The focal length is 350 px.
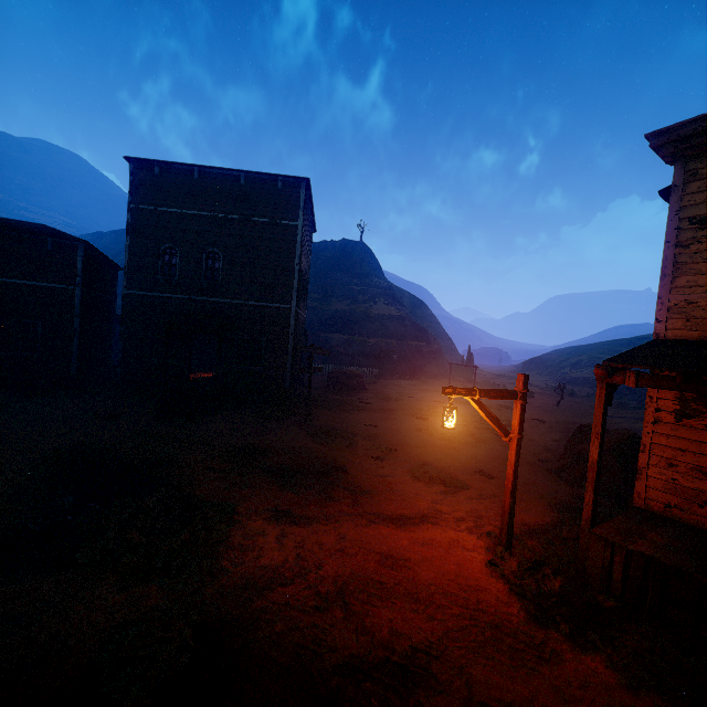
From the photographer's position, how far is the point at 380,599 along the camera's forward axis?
5.19 metres

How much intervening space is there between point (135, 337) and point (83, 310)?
286 centimetres

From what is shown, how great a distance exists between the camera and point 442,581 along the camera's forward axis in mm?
5699

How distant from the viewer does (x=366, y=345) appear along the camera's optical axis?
118 feet

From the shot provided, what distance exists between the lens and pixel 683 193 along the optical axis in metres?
6.54

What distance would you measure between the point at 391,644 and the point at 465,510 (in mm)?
4414

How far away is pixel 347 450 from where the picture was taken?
472 inches

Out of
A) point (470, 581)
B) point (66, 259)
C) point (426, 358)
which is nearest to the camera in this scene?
point (470, 581)

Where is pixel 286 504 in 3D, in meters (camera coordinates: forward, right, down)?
(7.82, -1.48, 3.34)

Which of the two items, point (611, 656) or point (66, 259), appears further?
point (66, 259)

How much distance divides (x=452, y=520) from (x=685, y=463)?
438 centimetres

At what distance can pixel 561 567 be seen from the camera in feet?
20.2

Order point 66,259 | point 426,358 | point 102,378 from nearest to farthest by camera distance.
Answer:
point 66,259 < point 102,378 < point 426,358

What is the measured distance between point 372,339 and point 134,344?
24.2 metres

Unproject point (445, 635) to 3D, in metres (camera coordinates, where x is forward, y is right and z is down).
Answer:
(4.64, 1.21, 3.71)

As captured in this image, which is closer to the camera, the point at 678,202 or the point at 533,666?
the point at 533,666

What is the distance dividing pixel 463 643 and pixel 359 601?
1449 millimetres

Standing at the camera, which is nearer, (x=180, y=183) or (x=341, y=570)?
(x=341, y=570)

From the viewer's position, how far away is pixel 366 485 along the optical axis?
9.20 meters

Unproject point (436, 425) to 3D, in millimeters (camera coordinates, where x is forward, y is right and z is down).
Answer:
(16812, 3967, 3441)

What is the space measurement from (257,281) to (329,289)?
33004 mm

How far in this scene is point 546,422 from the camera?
776 inches

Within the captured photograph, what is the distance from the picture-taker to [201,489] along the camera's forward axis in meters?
8.03
